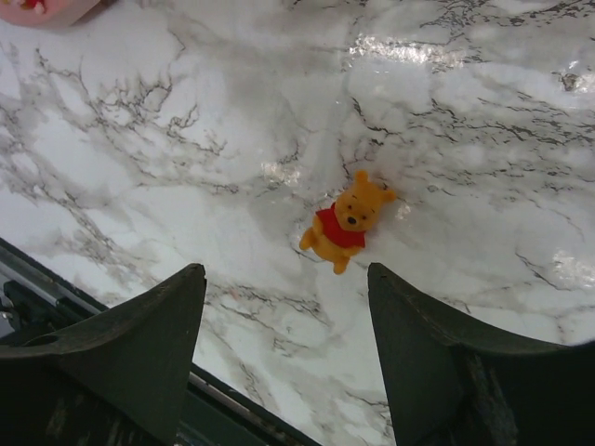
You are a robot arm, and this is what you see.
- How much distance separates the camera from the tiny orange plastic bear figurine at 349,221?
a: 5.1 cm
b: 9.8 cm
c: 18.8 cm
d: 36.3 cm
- c
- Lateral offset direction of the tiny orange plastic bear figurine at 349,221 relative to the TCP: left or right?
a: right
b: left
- a
